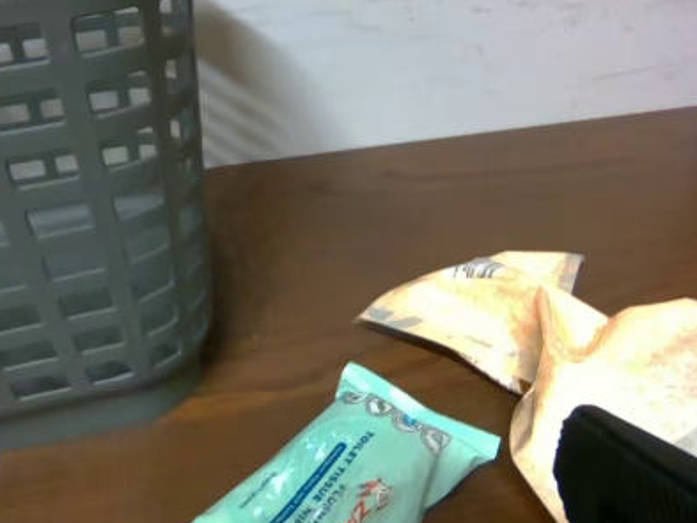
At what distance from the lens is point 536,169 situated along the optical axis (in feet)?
1.882

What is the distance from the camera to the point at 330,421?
0.275 m

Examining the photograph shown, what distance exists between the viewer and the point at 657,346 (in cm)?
26.2

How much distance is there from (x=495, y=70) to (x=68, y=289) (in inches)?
20.72

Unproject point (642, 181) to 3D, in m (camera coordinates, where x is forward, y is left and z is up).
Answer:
(0.544, -0.259, 0.072)

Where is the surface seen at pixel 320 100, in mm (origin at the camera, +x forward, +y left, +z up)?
(599, 31, 169)

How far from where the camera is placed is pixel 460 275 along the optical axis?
345 mm

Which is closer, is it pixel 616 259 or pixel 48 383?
pixel 48 383

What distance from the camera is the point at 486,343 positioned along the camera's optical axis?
0.319 metres

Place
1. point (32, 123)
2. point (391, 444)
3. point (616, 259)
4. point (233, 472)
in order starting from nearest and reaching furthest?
point (32, 123)
point (391, 444)
point (233, 472)
point (616, 259)

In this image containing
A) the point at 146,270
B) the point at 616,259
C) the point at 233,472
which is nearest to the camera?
the point at 146,270

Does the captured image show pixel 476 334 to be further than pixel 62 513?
Yes

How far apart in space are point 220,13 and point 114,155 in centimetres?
37.5

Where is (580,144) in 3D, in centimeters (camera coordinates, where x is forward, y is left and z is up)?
(61.9, -23.5, 12.1)

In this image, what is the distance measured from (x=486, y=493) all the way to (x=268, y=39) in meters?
0.448

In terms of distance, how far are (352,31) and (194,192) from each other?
1.259ft

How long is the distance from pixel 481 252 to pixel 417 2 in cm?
27.4

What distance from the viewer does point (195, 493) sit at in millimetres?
277

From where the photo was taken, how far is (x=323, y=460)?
256mm

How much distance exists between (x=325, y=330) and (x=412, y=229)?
0.145 metres

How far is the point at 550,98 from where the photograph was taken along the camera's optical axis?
0.656m

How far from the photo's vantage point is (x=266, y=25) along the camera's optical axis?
545 millimetres

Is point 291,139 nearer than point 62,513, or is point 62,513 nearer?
point 62,513
